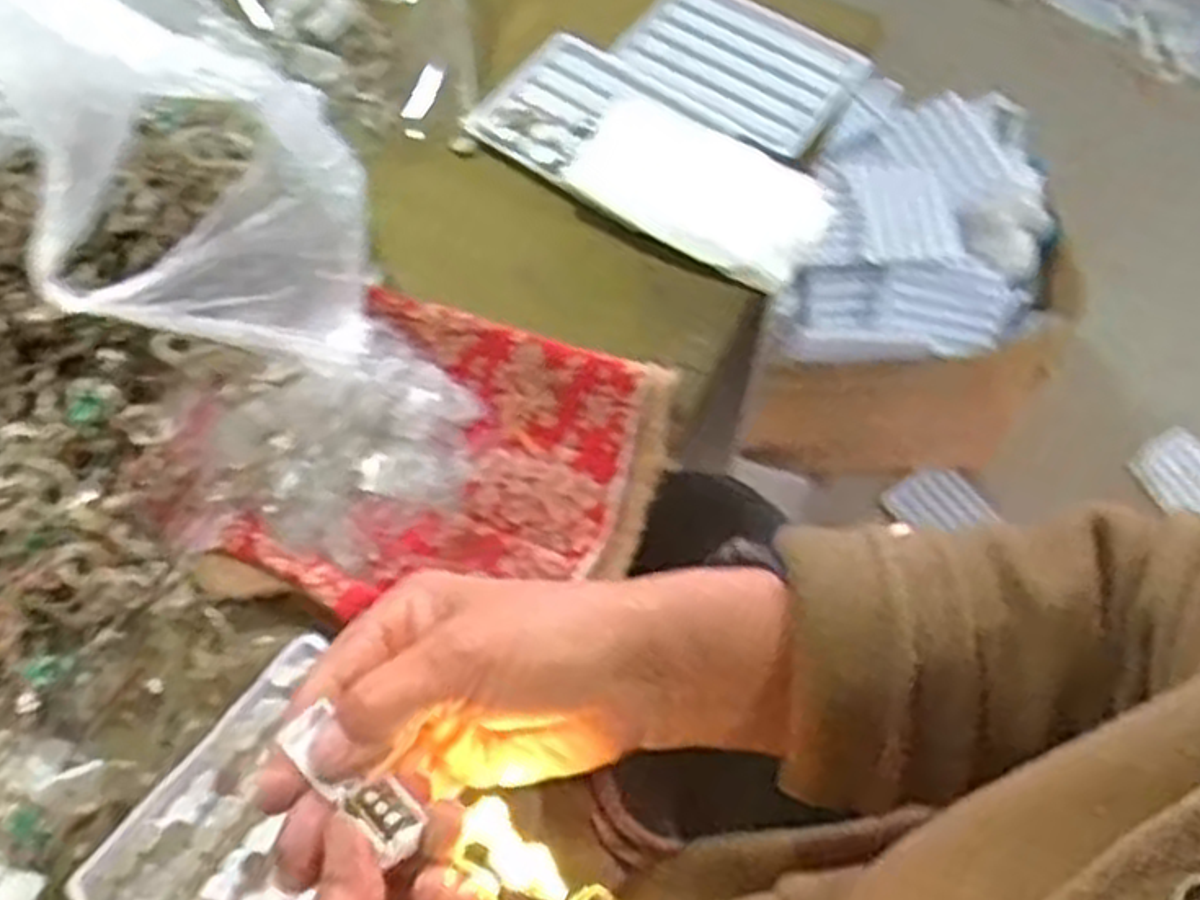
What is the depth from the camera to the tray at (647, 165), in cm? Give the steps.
Opposite edges: (504, 79), (806, 255)
True span across the view ≈ 19.5 cm
Span in pixels = √((806 - 504)² + (255 - 79)²) = 350 px
Focal length ≈ 1110 px
Distance from the camera = focal length · true span / span in pixels = 1110 · 19.5 / 350 = 61.8 cm
